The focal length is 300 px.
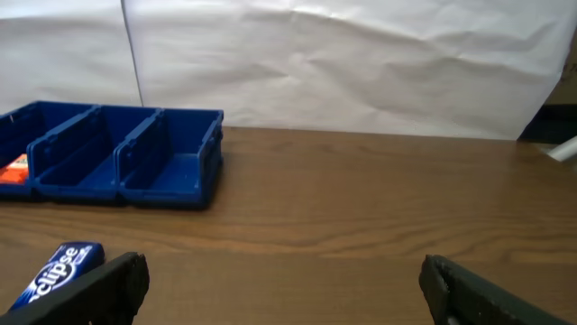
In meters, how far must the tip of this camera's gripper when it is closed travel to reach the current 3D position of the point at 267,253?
0.232

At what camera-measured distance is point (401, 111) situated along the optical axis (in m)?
0.577

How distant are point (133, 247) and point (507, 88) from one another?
2.199 ft

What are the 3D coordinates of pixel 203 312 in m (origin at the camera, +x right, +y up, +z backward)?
(-0.073, -0.129, -0.257)

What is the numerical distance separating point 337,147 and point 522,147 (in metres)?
0.393

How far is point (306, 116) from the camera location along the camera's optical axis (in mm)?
583

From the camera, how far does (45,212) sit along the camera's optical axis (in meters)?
0.358

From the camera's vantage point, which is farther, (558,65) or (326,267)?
(558,65)

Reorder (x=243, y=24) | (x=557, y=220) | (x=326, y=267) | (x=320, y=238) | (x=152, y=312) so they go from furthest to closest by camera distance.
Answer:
(x=243, y=24) > (x=557, y=220) > (x=320, y=238) > (x=326, y=267) > (x=152, y=312)

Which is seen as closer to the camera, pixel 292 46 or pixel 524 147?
pixel 292 46

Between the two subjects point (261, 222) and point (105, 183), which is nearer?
point (261, 222)

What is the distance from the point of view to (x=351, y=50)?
1.705 ft

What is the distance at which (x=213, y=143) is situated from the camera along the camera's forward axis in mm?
400

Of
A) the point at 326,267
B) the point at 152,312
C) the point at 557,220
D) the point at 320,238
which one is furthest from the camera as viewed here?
the point at 557,220

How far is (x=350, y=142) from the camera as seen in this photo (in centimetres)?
57.5

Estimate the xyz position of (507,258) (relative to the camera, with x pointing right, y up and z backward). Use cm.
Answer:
(25.0, -10.6, -33.3)

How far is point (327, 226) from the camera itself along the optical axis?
1.194 ft

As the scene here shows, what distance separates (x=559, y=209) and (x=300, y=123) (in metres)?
0.428

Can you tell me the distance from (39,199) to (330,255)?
366 millimetres

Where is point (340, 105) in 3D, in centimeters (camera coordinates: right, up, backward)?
(10.3, 11.6, -57.1)

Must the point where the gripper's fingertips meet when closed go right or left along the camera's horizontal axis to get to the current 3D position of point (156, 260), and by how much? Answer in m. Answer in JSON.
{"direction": "left", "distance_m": 0.136}

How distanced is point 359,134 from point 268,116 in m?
0.190

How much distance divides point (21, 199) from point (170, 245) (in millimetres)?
216

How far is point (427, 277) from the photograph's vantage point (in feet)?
0.310

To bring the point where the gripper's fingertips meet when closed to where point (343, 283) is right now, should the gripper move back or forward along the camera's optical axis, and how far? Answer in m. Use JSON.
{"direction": "forward", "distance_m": 0.193}

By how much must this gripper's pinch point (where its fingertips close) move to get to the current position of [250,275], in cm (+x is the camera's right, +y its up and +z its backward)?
(-3.7, -7.9, -19.5)

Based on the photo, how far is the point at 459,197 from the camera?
1.428ft
